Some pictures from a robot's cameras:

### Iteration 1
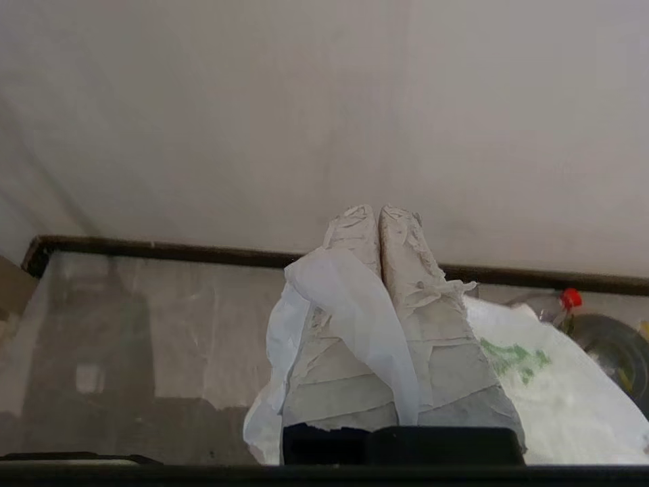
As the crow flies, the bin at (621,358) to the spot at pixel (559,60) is 47 cm.

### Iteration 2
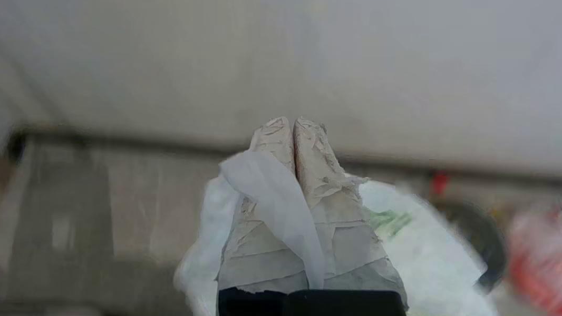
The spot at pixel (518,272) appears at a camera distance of 67 cm.
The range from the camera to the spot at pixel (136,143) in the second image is 79 cm.

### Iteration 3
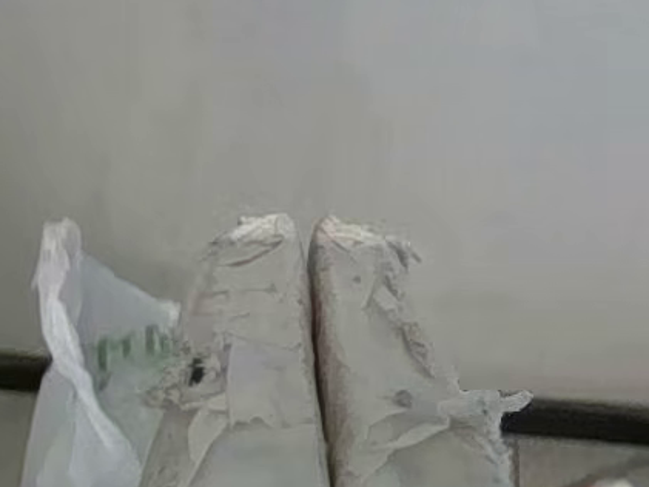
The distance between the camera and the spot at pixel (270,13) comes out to 48 cm.
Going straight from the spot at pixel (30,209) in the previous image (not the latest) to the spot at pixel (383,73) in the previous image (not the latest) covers 78 cm.
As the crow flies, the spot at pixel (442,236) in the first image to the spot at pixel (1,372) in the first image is 78 cm.
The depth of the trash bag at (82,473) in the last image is 50 cm.
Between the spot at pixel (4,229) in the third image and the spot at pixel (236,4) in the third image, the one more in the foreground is the spot at pixel (236,4) in the third image.
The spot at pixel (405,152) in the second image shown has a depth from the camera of 72 cm.
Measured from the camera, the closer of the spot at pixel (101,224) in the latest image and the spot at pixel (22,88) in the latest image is the spot at pixel (22,88) in the latest image.
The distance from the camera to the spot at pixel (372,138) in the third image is 55 cm.
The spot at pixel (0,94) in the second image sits 64 cm from the camera.
